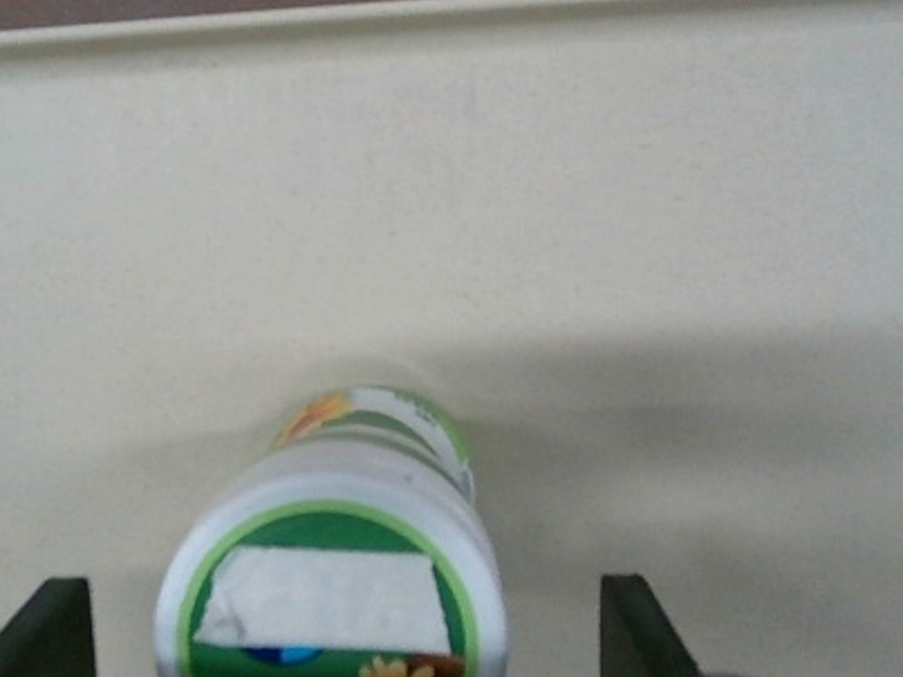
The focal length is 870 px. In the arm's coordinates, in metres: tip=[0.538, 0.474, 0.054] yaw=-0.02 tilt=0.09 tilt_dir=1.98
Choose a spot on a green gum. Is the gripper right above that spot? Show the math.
Green gum: at (330, 644)
Going straight down, the gripper lands at: (350, 582)
Gap right in the picture ≈ 0.000 m
Gap up in the picture ≈ 0.001 m
Picture right, in the arm's axes = (cos(yaw), sin(yaw)) = (cos(-0.02), sin(-0.02)) = (1.000, -0.020)
Picture up, in the arm's axes = (-sin(yaw), cos(yaw)) = (0.020, 1.000)
Move = gap right × picture right + gap up × picture up = 0.000 × (1.000, -0.020) + 0.001 × (0.020, 1.000) = (0.000, 0.001) m
Goal = tip + move = (0.538, 0.474) + (0.000, 0.001) = (0.538, 0.475) m
Length of the move = √(0.000² + 0.001²) = 0.001 m
Lined up (within 0.02 m)? 0.001 < 0.02, so yes
